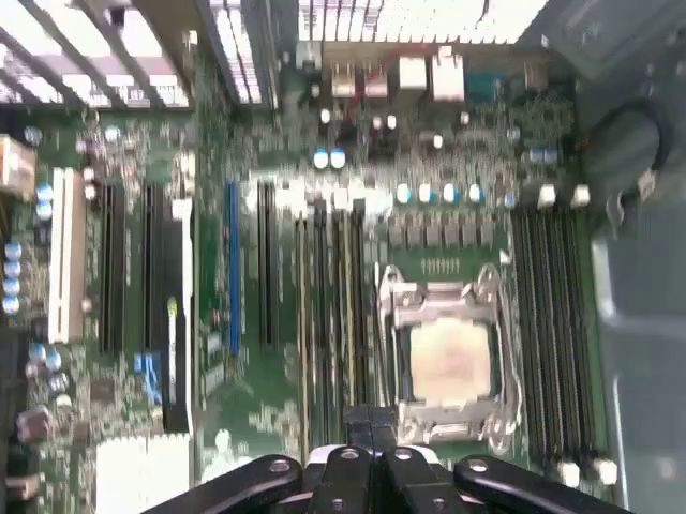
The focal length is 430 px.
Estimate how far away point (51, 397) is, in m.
0.216
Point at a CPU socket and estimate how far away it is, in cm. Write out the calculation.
Pixel: (448, 374)
Edges: (448, 283), (450, 441)
Apparent size = sqrt((450 - 448)**2 + (441 - 283)**2) = 158 px
Real size ~ 8.4 cm
Depth = focal length * real size / apparent size = 430 * 8.4 / 158 = 22.9 cm
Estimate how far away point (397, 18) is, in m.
0.195
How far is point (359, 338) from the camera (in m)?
0.230
